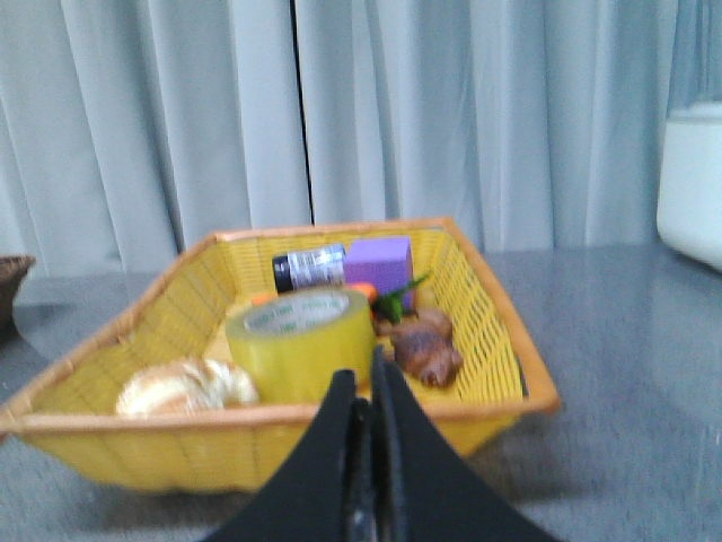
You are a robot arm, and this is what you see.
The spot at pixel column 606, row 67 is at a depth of 70.5 cm.
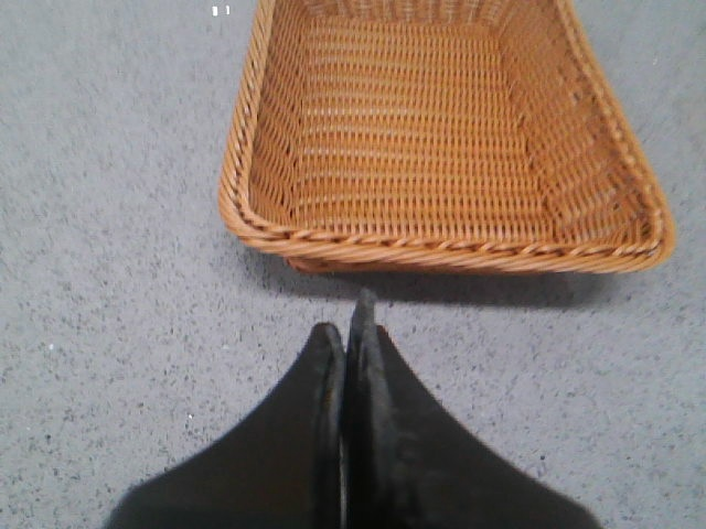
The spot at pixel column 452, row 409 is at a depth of 28.6 cm.
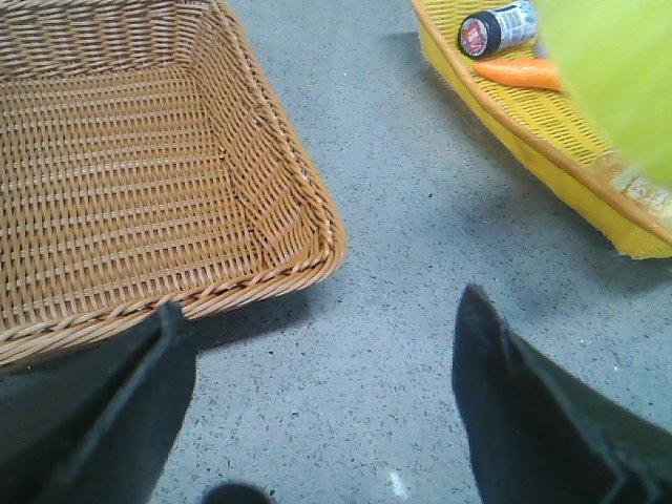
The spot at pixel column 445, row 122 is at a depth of 50.5 cm.
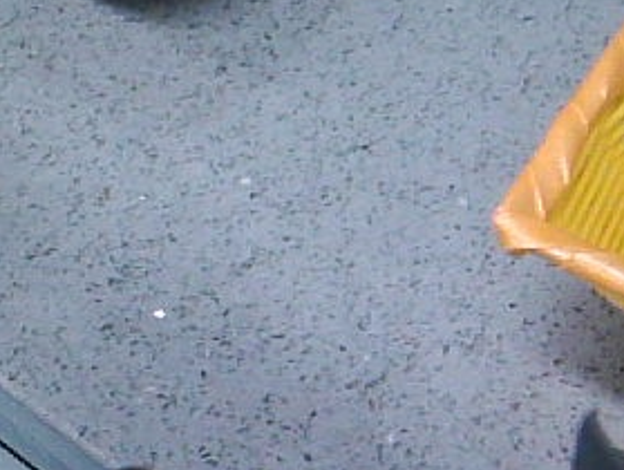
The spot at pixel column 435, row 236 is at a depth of 38.4 cm.
